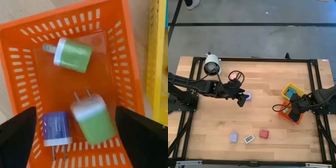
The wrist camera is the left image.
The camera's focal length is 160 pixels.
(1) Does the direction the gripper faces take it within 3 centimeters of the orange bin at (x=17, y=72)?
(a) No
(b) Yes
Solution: a
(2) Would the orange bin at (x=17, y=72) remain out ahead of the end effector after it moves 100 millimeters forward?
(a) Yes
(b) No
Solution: b
